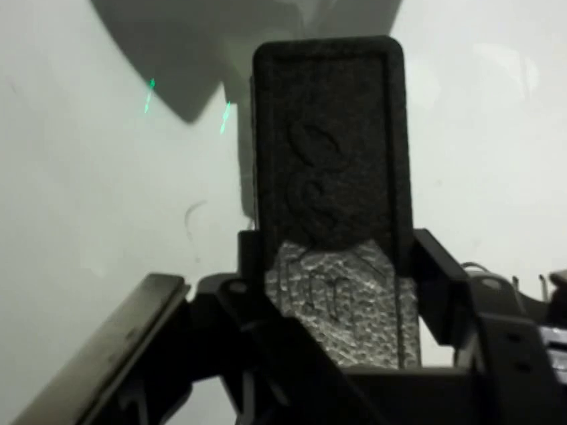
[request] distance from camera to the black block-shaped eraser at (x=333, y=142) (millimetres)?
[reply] 154 millimetres, roughly.
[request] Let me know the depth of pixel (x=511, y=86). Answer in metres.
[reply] The camera is 0.296 metres from pixel (x=511, y=86).
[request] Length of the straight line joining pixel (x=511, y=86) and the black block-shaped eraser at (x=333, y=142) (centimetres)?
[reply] roughly 19.1 centimetres
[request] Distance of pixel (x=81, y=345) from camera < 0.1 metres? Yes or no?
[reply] No
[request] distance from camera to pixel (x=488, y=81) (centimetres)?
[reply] I'd say 29.4 centimetres.
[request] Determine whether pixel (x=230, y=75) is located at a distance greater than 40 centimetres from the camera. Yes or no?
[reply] No
